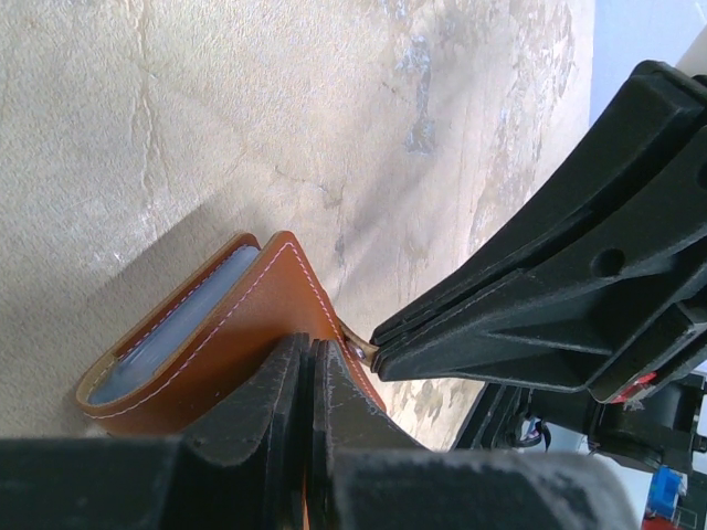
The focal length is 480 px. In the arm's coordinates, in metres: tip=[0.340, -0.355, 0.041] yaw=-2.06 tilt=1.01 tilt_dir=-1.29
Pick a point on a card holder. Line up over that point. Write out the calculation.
Card holder: at (251, 300)
Where the gripper would land: (241, 323)
Gap right in the picture ≈ -0.018 m (as if seen from straight overhead; perspective puts the point's pixel right of the landing spot)
Gap up in the picture ≈ 0.017 m
Picture right, in the arm's axes = (cos(yaw), sin(yaw)) = (cos(-2.06), sin(-2.06)) = (-0.470, -0.883)
Picture up, in the arm's axes = (-sin(yaw), cos(yaw)) = (0.883, -0.470)
Move = gap right · picture right + gap up · picture up = -0.018 · (-0.470, -0.883) + 0.017 · (0.883, -0.470) = (0.023, 0.008) m
New position = tip + move = (0.340, -0.355) + (0.023, 0.008) = (0.363, -0.347) m
Distance to move = √(0.023² + 0.008²) = 0.024 m
Already lined up (within 0.02 m)? 0.024 ≥ 0.02, so no
